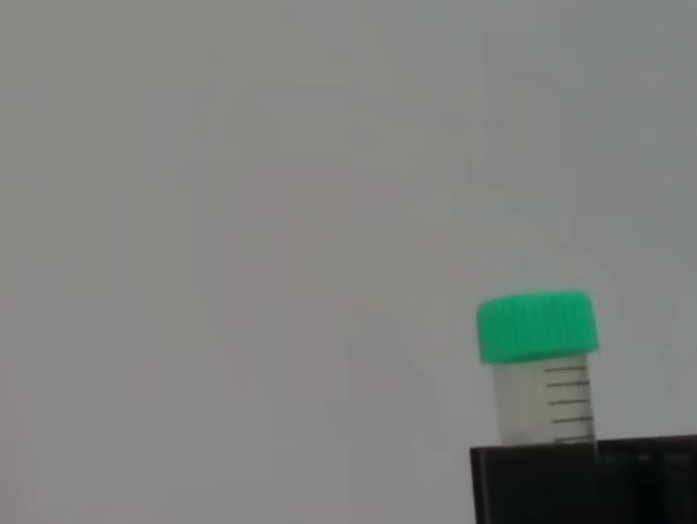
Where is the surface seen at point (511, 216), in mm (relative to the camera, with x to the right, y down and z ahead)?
(86, -24, 531)

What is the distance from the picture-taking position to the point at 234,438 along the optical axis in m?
0.42

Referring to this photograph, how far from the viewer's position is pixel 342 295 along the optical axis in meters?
0.46

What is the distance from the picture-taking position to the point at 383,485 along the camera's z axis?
47.0cm

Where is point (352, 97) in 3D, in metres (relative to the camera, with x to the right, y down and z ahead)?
(0.002, -0.078, 0.473)

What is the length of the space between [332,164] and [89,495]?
0.18 meters

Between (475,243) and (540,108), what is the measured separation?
0.299 feet

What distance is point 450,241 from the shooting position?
504 mm

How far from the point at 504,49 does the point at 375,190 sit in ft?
0.40

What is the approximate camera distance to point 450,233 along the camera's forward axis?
1.656ft

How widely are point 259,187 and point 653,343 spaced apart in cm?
28.1

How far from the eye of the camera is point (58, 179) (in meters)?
0.39

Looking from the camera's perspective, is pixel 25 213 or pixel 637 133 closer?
pixel 25 213

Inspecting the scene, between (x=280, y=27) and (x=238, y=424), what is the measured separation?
17.9 centimetres

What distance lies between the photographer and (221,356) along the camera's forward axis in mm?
423

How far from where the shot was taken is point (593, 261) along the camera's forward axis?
56.8 cm

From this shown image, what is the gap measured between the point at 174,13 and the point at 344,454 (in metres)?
0.21

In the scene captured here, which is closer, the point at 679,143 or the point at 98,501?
the point at 98,501

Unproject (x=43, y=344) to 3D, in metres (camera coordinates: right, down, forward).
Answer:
(-0.116, 0.032, 0.380)

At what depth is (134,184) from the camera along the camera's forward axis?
40.5cm

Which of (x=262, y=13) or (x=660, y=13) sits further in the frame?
(x=660, y=13)
